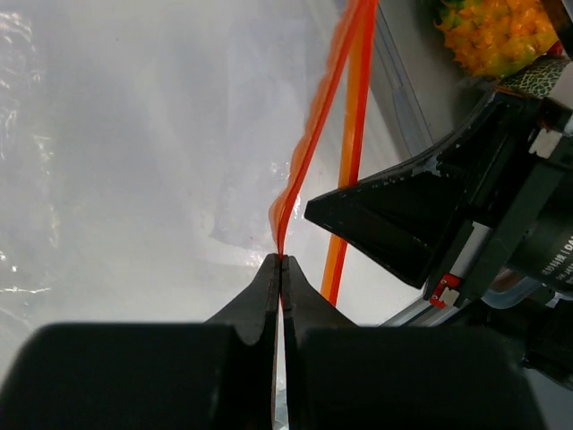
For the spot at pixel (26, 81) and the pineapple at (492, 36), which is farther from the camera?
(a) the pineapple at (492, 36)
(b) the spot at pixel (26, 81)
(a) the pineapple at (492, 36)
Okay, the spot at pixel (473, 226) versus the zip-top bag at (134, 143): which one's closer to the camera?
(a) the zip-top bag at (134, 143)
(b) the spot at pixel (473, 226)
(b) the spot at pixel (473, 226)
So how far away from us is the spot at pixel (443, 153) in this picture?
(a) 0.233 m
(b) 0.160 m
(b) 0.160 m
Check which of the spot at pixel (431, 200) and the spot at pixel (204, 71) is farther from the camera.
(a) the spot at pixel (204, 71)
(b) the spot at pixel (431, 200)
(a) the spot at pixel (204, 71)
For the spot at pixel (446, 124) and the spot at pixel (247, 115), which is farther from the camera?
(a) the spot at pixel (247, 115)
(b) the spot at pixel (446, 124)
(b) the spot at pixel (446, 124)
